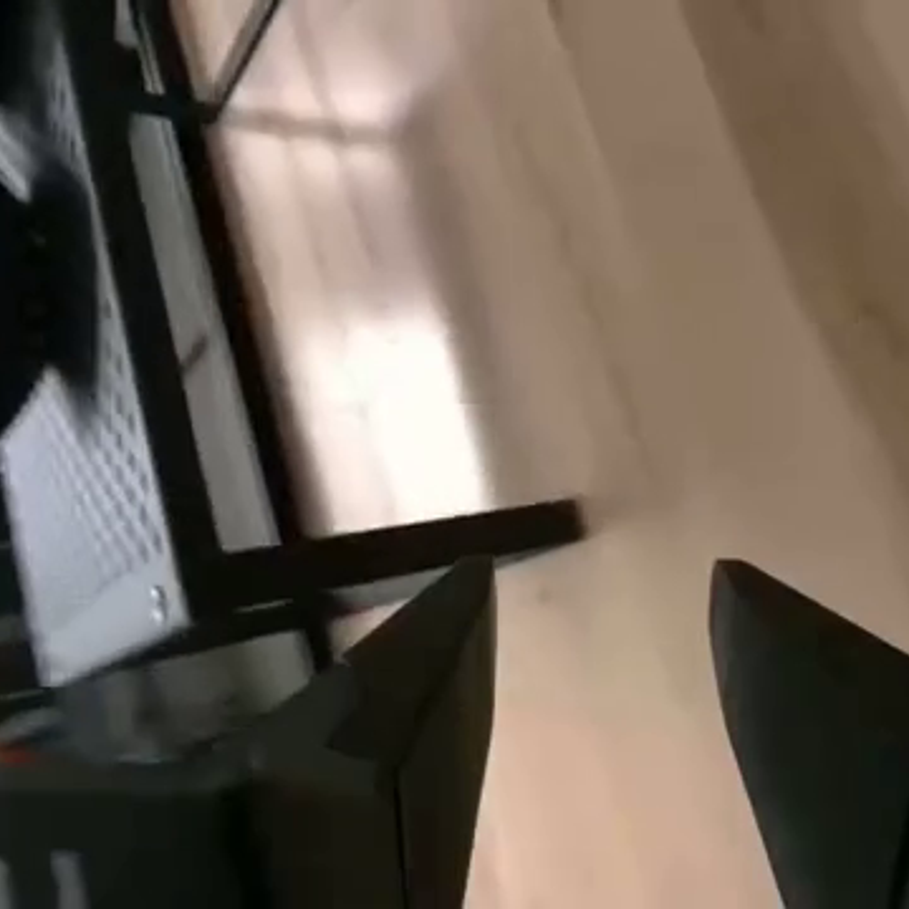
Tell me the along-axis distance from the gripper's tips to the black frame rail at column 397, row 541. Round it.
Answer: 12 centimetres
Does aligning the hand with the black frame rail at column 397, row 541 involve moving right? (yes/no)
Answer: No
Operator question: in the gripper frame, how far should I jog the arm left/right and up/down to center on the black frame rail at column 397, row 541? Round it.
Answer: Left 5 centimetres, then down 5 centimetres
